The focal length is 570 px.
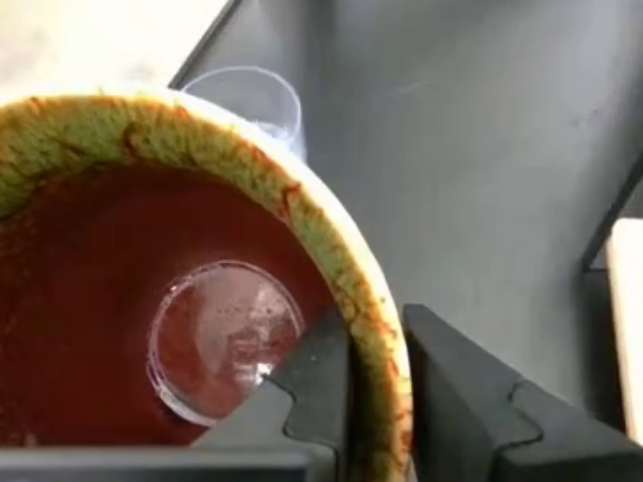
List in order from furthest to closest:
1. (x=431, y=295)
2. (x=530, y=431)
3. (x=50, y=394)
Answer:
1. (x=431, y=295)
2. (x=50, y=394)
3. (x=530, y=431)

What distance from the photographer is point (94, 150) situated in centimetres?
11.4

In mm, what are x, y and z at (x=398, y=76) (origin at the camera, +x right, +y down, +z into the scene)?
(57, -122, 426)

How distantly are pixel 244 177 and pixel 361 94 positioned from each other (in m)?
0.334

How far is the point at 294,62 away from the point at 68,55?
5.525 feet

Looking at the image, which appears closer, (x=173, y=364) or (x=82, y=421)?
(x=82, y=421)

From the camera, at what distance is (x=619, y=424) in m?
0.289

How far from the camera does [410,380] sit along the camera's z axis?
0.085 meters

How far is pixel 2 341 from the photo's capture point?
0.136 metres

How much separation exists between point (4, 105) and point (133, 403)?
9.9 centimetres

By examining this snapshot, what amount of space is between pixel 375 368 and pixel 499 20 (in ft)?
1.386

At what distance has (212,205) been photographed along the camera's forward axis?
147 mm

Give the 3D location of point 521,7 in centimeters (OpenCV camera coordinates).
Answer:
(15.7, -18.3, 44.5)

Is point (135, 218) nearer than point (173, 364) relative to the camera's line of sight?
Yes

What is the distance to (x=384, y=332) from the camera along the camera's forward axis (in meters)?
0.084

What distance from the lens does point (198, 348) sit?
17.0 centimetres

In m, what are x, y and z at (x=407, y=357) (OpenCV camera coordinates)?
(0.013, 0.017, 0.085)

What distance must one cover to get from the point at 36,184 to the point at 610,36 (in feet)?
1.402

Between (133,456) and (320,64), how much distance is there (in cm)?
43.4

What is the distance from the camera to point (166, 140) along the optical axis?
10.6 centimetres

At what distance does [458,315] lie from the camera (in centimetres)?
32.8

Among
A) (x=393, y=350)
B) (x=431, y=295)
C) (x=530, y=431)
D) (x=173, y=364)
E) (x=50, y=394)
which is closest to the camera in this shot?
(x=530, y=431)

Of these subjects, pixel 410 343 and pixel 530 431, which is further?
pixel 410 343
